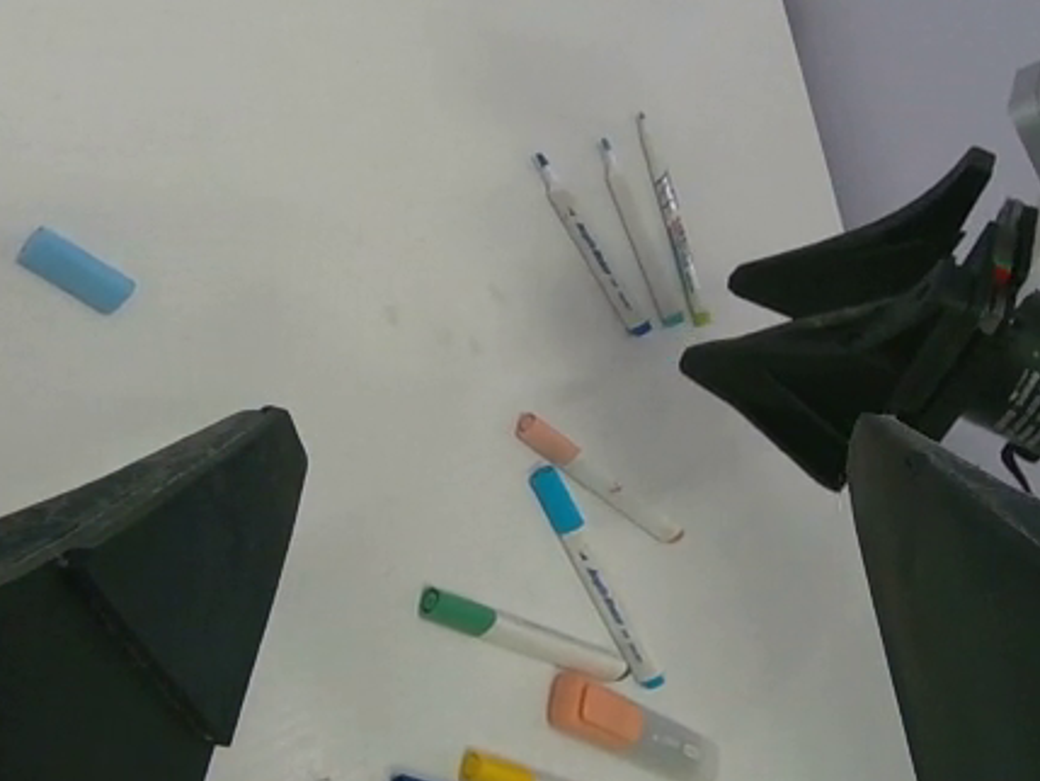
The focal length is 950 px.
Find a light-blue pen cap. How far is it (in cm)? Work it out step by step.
Position in the image: (566, 517)
Edges: (540, 470), (571, 530)
Size in the image = √((571 − 540)² + (530 − 470)²) = 68 px
True size ≈ 3.1 cm
Depth = focal length × true size ÷ size in the image = 950 × 3.1 ÷ 68 = 43.3 cm
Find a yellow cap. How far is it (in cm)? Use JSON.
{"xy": [483, 772], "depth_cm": 35.6}
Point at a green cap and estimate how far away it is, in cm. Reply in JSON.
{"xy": [440, 607], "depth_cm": 36.0}
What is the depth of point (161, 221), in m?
0.312
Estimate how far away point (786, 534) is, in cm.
59.8
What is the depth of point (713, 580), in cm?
52.2
